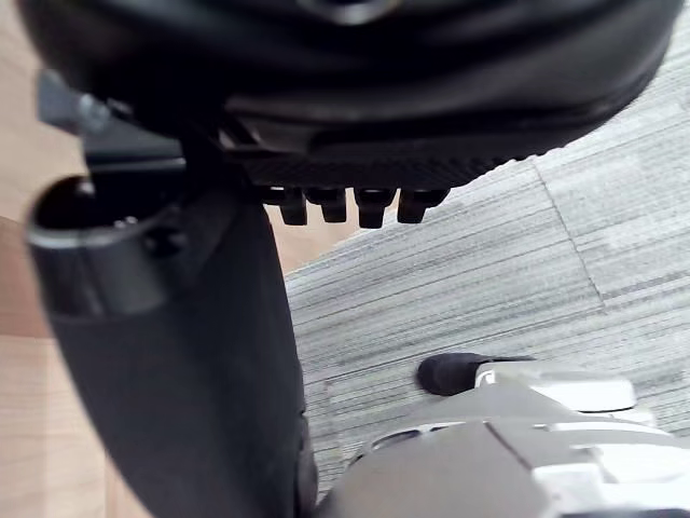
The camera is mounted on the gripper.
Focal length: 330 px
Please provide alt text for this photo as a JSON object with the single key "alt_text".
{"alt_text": "Close view of black robotic hardware, with white and grey machine parts below and a streaked grey floor behind."}
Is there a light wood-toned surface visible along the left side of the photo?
Yes, a light wood-toned surface is visible along the left side.
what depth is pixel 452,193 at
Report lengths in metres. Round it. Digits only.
0.63
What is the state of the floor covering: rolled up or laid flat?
Laid flat
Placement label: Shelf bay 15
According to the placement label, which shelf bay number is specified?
Shelf bay 15
